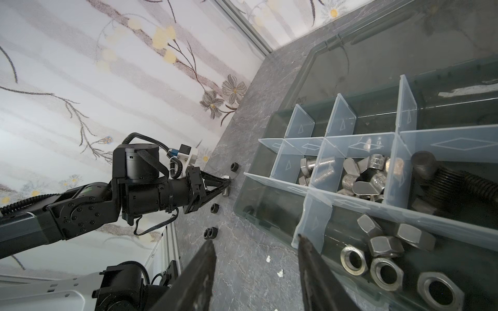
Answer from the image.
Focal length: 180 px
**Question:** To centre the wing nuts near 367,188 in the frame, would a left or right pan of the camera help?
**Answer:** Right

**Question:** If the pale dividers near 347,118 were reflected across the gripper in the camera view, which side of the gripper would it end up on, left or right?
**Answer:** Left

